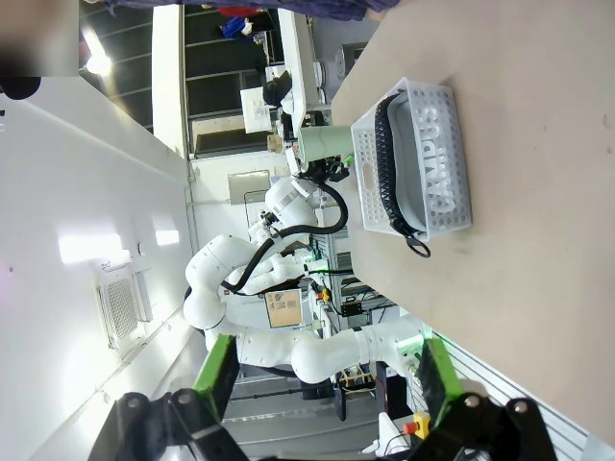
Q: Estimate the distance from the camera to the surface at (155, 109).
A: approximately 183.5 in
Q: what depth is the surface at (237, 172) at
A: approximately 212.5 in
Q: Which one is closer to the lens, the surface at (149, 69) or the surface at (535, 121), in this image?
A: the surface at (535, 121)
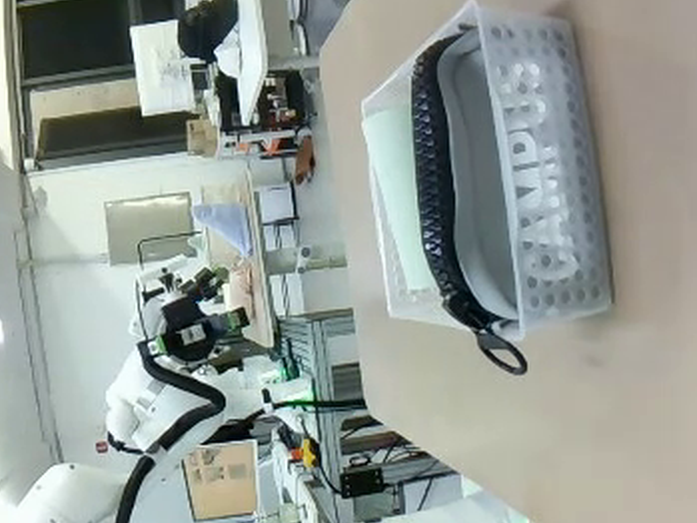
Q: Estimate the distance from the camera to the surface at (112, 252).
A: approximately 209.1 in
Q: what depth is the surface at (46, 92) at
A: approximately 197.6 in
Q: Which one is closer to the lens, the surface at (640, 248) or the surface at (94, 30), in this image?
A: the surface at (640, 248)
